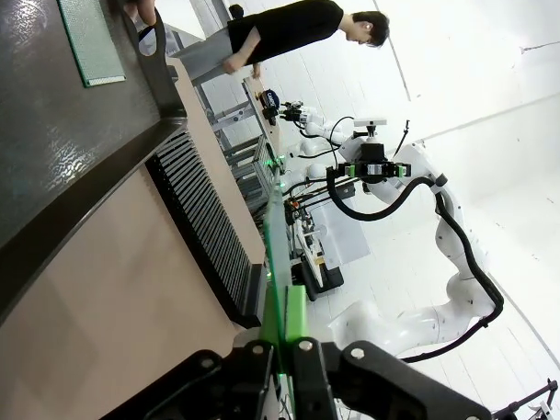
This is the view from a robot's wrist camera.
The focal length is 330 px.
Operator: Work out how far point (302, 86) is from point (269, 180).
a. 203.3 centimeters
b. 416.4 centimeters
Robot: a
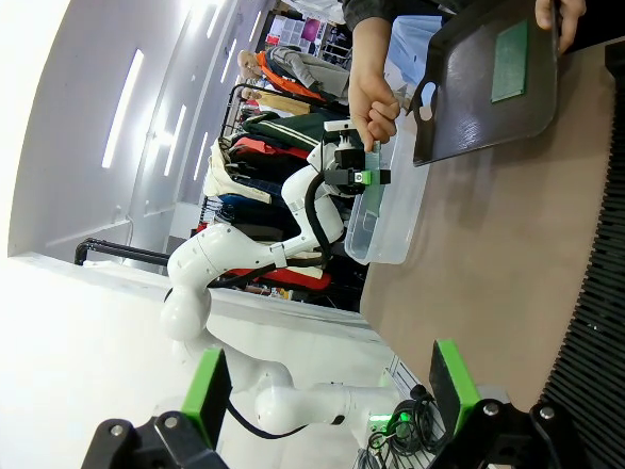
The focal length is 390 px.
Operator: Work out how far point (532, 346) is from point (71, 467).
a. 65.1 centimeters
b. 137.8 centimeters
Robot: b
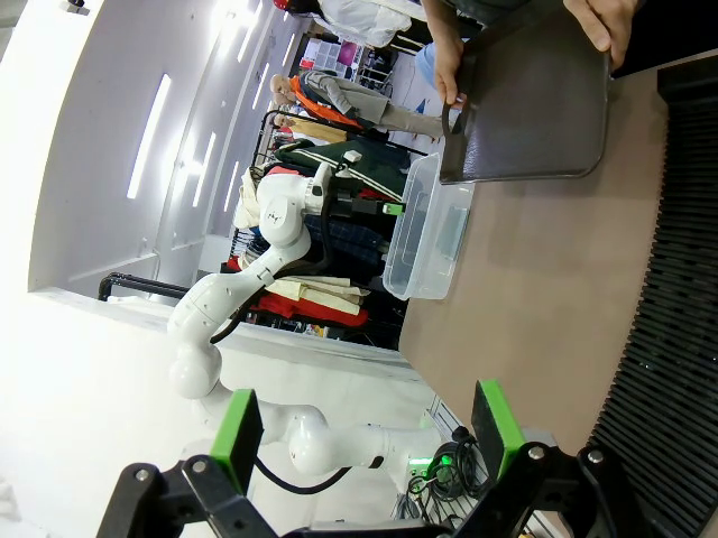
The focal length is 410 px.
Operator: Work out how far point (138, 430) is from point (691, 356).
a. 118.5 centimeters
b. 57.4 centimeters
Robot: a
